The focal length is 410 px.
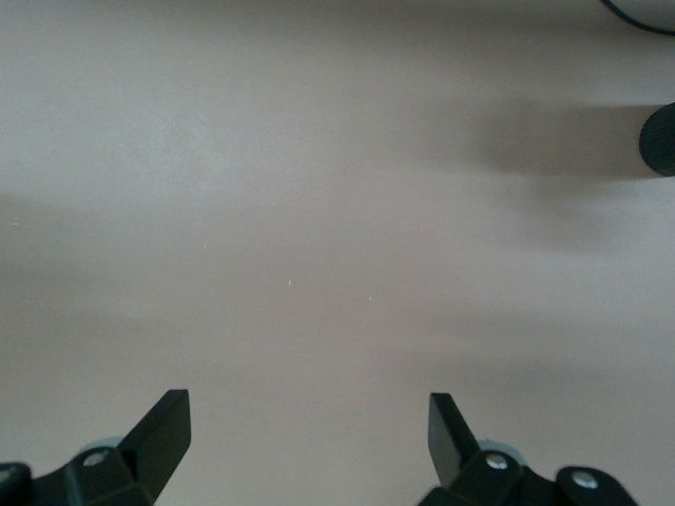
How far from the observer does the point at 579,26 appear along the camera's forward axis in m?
0.53

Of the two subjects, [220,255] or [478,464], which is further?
[220,255]

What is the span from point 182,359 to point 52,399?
21.6 centimetres

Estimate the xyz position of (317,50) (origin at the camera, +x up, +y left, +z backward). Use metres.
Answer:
(0.275, 0.030, -0.546)

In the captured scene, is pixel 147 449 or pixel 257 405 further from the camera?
pixel 257 405

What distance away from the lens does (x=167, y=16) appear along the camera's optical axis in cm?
54.8

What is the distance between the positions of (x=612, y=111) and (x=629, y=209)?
134mm

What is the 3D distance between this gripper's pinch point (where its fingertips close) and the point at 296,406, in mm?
470

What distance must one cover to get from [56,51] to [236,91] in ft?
0.84

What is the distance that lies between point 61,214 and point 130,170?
12.2 cm

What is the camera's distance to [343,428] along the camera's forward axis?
601 mm

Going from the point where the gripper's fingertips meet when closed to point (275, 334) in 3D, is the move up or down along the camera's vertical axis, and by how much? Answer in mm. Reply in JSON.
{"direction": "down", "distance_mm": 56}

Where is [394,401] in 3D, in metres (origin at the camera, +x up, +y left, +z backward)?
(-0.214, -0.080, -0.594)

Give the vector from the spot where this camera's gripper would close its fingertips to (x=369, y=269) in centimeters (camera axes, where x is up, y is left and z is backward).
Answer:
(3.9, -5.2, -41.1)

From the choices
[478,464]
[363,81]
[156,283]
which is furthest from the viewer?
[156,283]

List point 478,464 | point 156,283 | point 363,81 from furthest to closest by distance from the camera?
point 156,283 → point 363,81 → point 478,464

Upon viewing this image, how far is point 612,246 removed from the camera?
0.56 m

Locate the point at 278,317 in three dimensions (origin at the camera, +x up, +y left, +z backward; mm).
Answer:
(-91, 88, -587)

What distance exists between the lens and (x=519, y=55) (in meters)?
0.54

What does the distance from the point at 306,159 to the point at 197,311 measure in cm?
26.8

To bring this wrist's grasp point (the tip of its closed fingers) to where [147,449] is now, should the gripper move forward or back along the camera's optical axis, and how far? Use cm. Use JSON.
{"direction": "back", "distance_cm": 4.8}

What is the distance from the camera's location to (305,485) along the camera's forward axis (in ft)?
2.01

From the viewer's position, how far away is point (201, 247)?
58.0 centimetres

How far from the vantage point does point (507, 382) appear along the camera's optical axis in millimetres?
584

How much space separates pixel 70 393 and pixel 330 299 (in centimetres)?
42.2

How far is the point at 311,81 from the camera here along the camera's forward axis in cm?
55.1

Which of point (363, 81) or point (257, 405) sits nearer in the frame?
point (363, 81)
